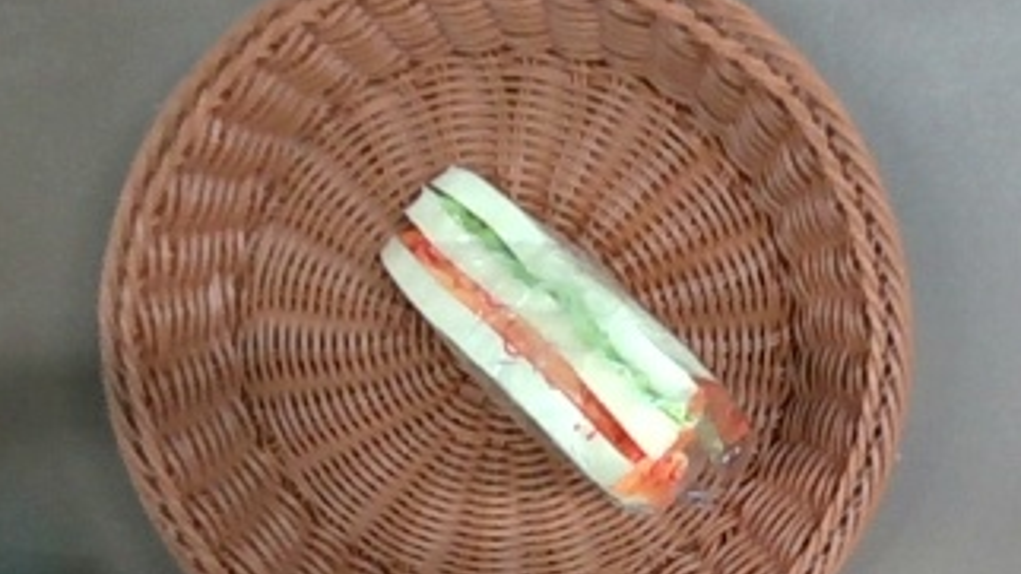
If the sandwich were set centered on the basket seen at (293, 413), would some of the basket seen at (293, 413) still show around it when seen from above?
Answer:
yes
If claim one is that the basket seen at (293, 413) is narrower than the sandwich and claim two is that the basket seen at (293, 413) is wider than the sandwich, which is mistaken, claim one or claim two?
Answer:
claim one
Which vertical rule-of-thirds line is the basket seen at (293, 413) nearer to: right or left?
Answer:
left
